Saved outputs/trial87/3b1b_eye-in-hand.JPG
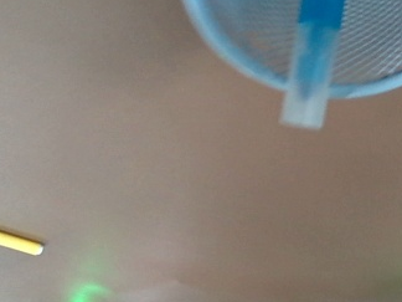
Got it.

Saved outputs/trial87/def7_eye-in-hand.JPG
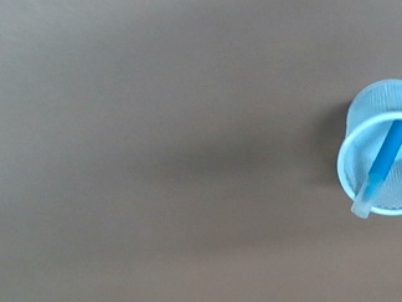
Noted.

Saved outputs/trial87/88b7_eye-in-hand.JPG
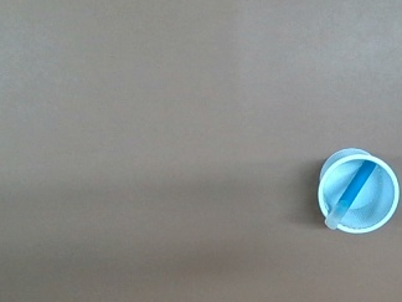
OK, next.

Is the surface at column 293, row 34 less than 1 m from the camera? yes
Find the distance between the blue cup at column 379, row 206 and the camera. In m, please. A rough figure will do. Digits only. 0.55
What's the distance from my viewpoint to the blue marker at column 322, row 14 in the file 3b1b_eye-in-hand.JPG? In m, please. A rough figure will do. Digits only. 0.17
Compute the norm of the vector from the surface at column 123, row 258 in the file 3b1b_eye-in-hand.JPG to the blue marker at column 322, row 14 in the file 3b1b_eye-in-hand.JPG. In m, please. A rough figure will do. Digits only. 0.57
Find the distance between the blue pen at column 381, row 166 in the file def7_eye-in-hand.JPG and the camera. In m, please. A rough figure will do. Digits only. 0.39
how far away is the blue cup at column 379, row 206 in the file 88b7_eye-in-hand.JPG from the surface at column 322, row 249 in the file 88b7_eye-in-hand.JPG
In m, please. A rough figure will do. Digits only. 0.11
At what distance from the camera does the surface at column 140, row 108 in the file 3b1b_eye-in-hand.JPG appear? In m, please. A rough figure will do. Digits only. 0.38
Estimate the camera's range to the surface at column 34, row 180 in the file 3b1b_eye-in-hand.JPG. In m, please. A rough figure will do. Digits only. 0.51
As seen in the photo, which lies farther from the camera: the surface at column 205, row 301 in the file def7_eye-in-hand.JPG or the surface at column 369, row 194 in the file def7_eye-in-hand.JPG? surface at column 205, row 301 in the file def7_eye-in-hand.JPG
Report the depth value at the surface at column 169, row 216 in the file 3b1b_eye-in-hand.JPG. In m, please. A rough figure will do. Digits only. 0.53
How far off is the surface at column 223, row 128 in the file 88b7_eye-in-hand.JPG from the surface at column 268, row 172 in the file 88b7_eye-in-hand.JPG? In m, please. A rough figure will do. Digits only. 0.08
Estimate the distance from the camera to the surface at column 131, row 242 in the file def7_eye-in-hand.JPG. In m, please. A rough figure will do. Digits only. 0.59
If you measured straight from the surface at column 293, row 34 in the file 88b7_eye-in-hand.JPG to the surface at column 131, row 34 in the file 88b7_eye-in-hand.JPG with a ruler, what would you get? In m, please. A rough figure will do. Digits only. 0.20
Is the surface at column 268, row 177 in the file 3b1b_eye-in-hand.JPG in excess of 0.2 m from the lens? yes
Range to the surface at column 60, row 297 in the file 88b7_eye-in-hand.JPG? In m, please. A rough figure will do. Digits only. 0.70
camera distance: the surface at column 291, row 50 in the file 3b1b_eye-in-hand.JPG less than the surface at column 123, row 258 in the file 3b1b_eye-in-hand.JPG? yes
